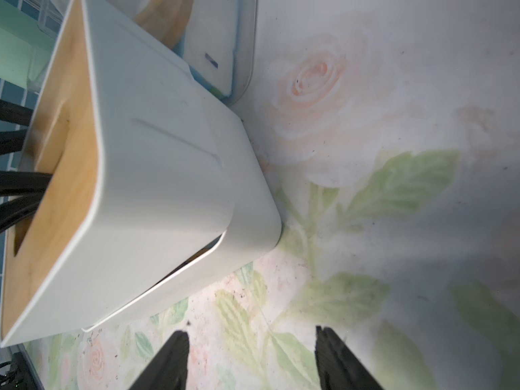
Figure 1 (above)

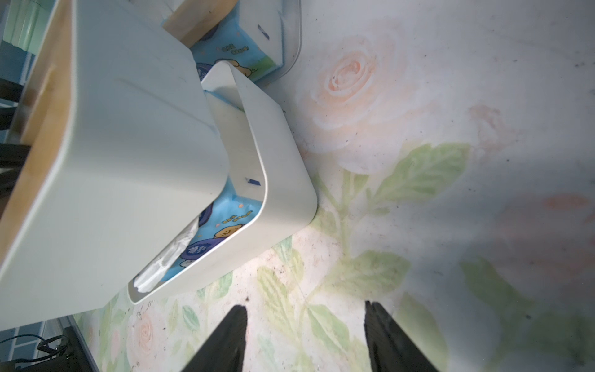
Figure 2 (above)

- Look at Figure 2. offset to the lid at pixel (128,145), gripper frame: 6.0cm to the left, 6.9cm up, 0.8cm forward
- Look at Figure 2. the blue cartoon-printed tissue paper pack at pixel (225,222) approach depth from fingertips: 5.0cm
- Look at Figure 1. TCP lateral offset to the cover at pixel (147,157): 3.5cm to the left
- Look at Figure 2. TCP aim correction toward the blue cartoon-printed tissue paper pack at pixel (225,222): 4.9cm to the left, 1.1cm up
